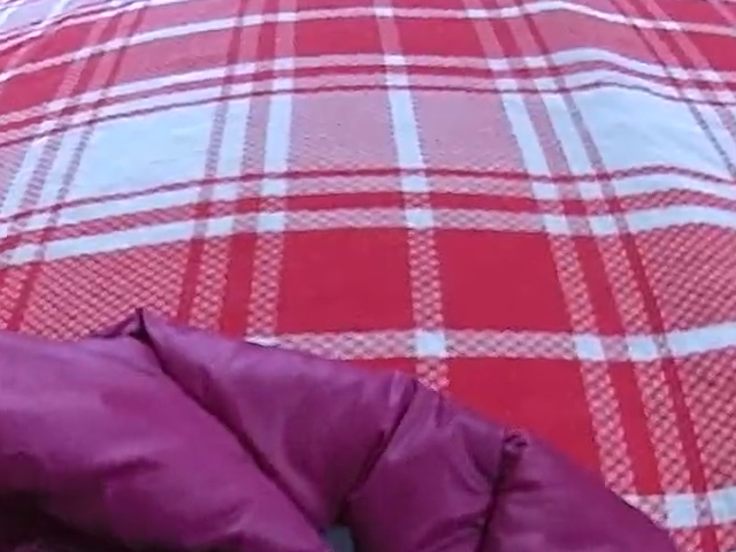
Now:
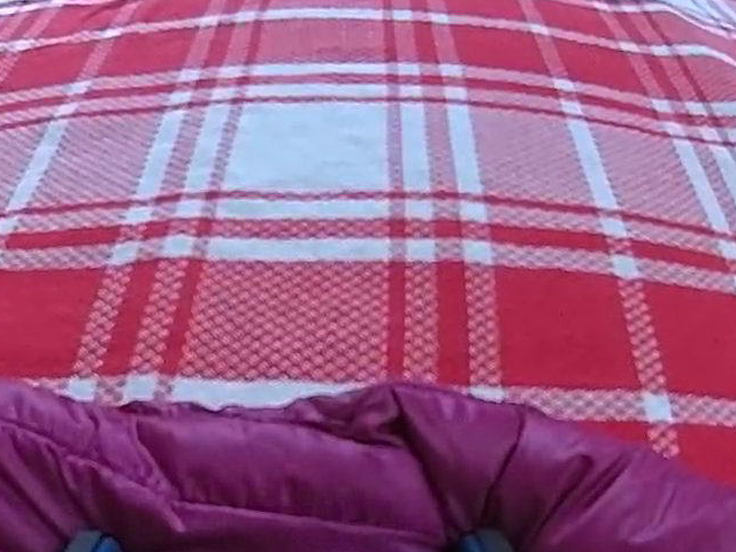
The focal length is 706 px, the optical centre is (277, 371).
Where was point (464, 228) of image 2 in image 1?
[262, 202]
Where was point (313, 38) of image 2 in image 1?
[170, 55]
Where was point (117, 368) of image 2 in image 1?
out of view
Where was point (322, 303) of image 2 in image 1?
[128, 285]
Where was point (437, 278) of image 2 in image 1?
[230, 249]
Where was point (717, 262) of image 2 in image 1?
[526, 204]
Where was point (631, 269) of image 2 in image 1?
[426, 220]
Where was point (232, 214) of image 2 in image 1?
[70, 220]
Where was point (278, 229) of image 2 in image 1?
[105, 228]
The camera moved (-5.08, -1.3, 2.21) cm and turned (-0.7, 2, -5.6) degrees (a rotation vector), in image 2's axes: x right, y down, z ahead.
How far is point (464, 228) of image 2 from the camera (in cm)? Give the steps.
Match in image 1: (262, 202)
Lens distortion: small
Corrected for the turn = (262, 202) rotated by (0.7, -2, 5.6) degrees = (254, 191)
Parallax in x = 254 - 464 = -210 px
Pixels from centre = 254 - 277 = -23 px
Depth = (focal length × move right - pixels from centre × move ahead) / parallax = (706 × (-5.08) - (-23) × 2.21) / (-210) = (-3586.48 - (-50.83)) / (-210) = -3535.65 / (-210) = 16.8 cm
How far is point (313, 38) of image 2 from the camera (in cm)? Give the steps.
Match in image 1: (170, 55)
Lens distortion: too large to triangulate
Estimated depth ≈ 23.0 cm
